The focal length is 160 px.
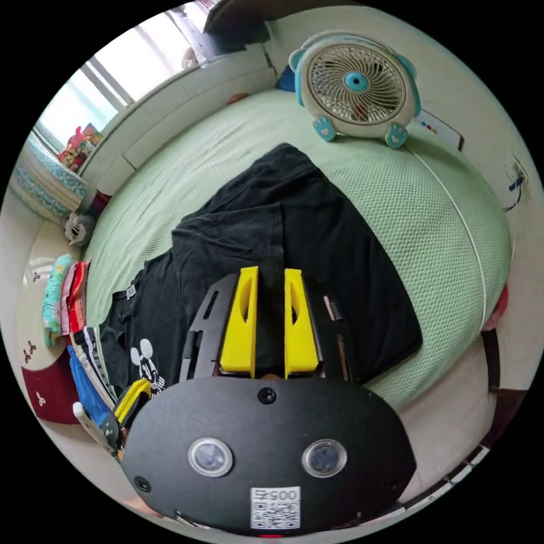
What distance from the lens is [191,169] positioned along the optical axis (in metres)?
0.424

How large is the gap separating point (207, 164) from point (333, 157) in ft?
1.198

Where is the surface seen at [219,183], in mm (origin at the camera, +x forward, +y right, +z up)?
(326, -128, 217)

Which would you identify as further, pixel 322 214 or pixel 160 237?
pixel 160 237

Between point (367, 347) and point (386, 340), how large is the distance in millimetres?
26

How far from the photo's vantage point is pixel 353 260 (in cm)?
16.4

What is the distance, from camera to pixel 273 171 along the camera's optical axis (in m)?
0.211

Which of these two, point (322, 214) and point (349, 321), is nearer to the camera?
point (349, 321)

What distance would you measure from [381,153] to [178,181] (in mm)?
591

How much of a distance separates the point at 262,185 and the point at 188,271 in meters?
0.158

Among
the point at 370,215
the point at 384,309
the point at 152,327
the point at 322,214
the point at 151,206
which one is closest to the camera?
the point at 384,309

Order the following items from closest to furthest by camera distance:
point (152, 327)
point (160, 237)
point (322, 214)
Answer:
point (322, 214) < point (152, 327) < point (160, 237)

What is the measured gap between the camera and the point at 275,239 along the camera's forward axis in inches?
7.29

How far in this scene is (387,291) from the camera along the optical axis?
0.498ft

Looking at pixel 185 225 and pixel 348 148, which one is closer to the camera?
pixel 185 225

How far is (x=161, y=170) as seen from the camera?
558 mm

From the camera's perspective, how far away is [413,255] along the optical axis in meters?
0.175

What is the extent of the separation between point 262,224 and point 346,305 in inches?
5.49

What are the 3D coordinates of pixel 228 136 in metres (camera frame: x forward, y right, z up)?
(0.433, -0.164, 0.507)

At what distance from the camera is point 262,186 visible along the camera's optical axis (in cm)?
20.7

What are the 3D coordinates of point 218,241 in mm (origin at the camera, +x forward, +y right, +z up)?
(198, -72, 44)

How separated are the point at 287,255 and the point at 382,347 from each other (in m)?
0.154

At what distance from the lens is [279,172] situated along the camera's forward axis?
0.207m
